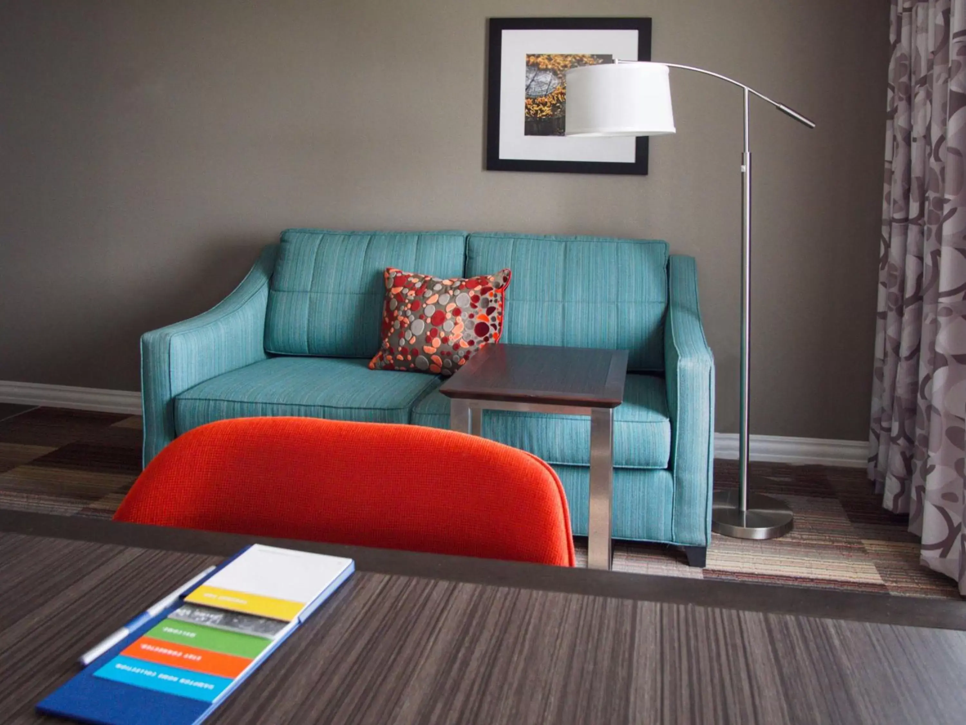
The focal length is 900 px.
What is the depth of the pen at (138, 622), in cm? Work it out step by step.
Edge pixels: (79, 663), (215, 566)
Real size parallel to the image plane ≈ 12.8 cm
Size in pixels = √((215 - 79)² + (663 - 566)²) = 167 px
Depth = focal length × real size / size in pixels = 900 × 12.8 / 167 = 69.0 cm
